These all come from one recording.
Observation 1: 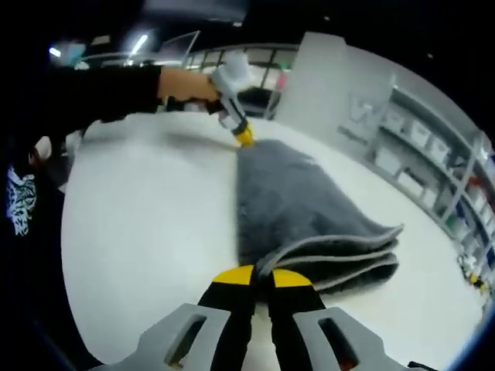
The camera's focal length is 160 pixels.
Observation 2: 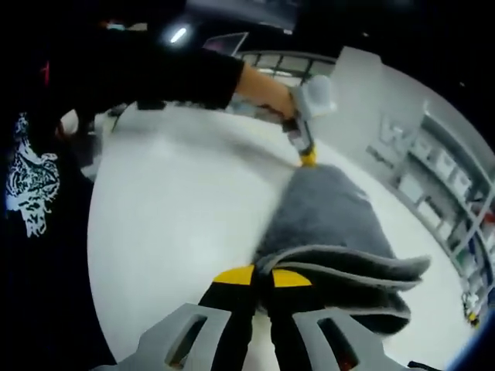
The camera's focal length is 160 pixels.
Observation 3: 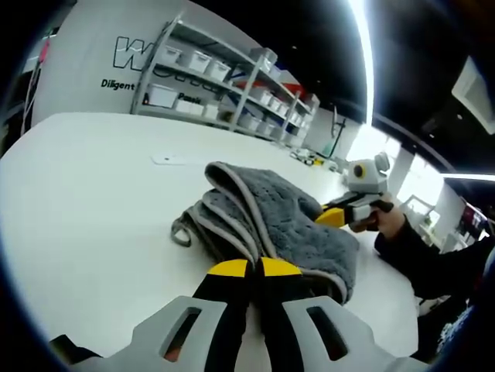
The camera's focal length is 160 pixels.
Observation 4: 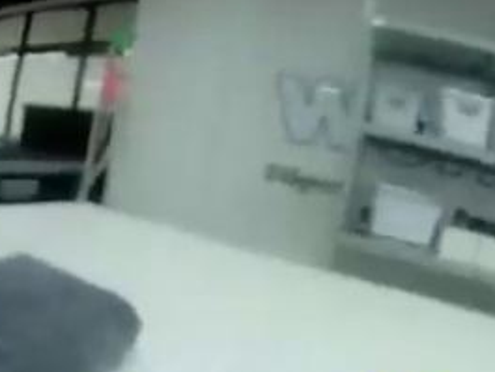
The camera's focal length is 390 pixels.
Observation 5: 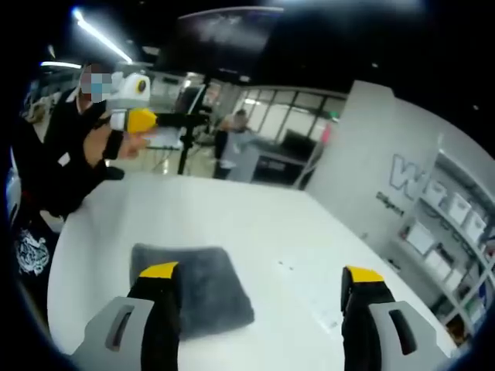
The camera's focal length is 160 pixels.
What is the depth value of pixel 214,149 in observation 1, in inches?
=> 12.1 inches
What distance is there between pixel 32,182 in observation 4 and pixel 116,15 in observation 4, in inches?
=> 82.7 inches
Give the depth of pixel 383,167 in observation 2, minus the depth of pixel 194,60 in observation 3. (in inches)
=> 22.3 inches
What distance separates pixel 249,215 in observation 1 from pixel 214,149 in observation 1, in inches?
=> 7.7 inches
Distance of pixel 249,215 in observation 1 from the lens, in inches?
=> 6.6 inches
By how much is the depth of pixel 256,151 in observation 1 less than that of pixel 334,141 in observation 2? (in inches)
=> 84.7 inches
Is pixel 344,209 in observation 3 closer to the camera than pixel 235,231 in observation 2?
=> No
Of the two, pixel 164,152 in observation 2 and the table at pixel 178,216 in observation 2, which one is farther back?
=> Pixel 164,152 in observation 2
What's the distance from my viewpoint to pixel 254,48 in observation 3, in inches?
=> 87.1 inches
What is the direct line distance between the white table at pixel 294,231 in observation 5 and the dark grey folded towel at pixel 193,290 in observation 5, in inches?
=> 17.8 inches
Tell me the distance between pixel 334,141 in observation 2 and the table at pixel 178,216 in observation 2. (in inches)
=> 111.3 inches
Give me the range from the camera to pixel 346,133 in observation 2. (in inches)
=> 90.1 inches
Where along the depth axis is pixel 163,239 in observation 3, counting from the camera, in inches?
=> 5.5 inches
